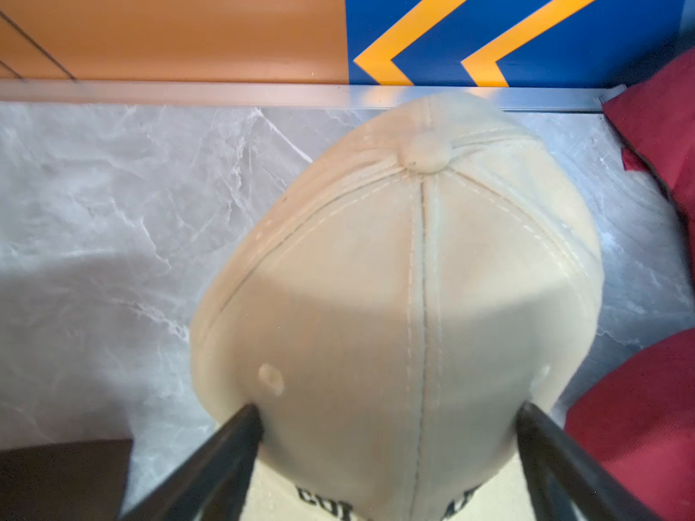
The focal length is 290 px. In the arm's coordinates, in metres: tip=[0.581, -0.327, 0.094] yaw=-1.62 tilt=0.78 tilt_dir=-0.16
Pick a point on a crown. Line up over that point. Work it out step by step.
Crown: at (416, 279)
Where the gripper would land: (391, 420)
Gap right in the image ≈ 0.004 m
Gap up in the image ≈ 0.038 m
Image right, in the arm's axes = (cos(yaw), sin(yaw)) = (cos(-1.62), sin(-1.62)) = (-0.049, -0.999)
Image up, in the arm's axes = (-sin(yaw), cos(yaw)) = (0.999, -0.049)
Move = gap right × image right + gap up × image up = 0.004 × (-0.049, -0.999) + 0.038 × (0.999, -0.049) = (0.038, -0.006) m
New position = tip + move = (0.581, -0.327) + (0.038, -0.006) = (0.619, -0.333) m
Length of the move = √(0.038² + (-0.006)²) = 0.038 m
Lined up before the move (within 0.02 m)? 0.038 ≥ 0.02, so no
